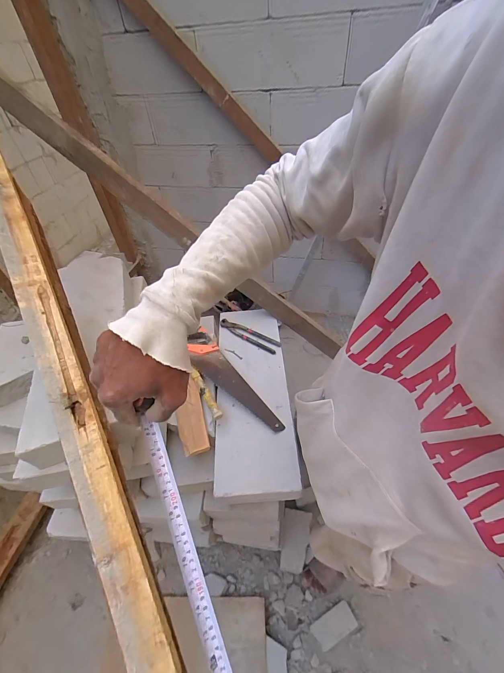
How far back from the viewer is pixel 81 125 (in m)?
1.461

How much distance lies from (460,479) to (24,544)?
5.368ft

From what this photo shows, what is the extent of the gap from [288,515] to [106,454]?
100.1cm

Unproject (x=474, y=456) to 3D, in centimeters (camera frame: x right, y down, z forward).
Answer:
(18.1, 9.7, 23.7)

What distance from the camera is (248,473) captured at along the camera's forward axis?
2.229 feet

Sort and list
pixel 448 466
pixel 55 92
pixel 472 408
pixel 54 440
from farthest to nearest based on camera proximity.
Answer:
pixel 55 92, pixel 54 440, pixel 448 466, pixel 472 408

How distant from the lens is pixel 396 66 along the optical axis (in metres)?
0.220

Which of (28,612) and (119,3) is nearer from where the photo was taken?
(119,3)

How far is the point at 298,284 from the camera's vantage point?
5.916ft

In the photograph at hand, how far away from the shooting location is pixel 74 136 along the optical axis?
71.4cm

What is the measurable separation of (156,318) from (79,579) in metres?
1.443

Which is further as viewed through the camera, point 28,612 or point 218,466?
point 28,612

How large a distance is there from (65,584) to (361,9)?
98.62 inches

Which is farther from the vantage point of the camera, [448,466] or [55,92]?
[55,92]

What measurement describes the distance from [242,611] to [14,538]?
0.951m

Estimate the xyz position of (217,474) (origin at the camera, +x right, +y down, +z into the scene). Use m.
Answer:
(-0.081, 0.322, 0.682)

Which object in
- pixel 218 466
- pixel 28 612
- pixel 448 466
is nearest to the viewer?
pixel 448 466

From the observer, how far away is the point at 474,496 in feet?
0.833

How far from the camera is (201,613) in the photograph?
32.4 centimetres

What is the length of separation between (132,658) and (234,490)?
311mm

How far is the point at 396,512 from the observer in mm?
364

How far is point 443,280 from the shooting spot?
237 mm

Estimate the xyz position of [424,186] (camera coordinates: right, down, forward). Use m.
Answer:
(0.127, -0.110, 0.214)
